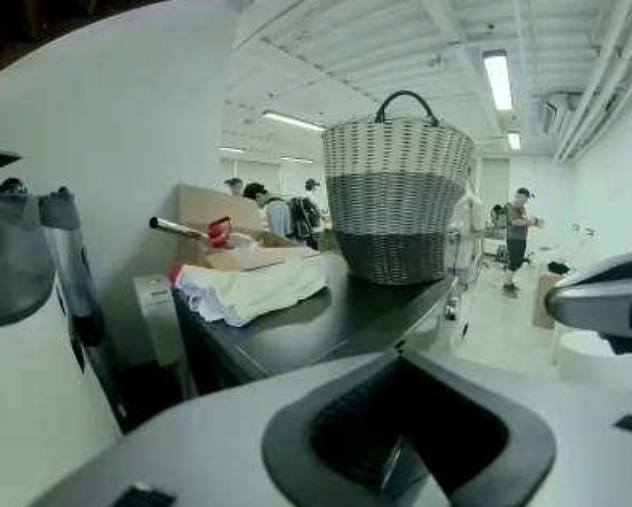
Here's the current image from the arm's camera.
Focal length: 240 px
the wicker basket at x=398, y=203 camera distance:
0.5 m
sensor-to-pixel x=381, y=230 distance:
0.6 m
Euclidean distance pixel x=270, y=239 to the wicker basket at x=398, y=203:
1.2 m
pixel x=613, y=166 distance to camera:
1.2 m
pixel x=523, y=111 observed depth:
2.1 m
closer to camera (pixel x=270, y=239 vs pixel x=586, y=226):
pixel x=270, y=239
